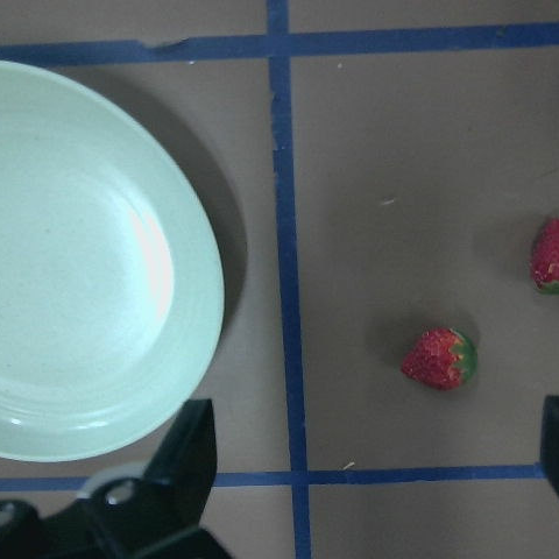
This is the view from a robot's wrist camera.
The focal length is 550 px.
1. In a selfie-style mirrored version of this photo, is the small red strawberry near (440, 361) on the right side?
no
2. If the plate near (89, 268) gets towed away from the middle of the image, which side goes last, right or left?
right
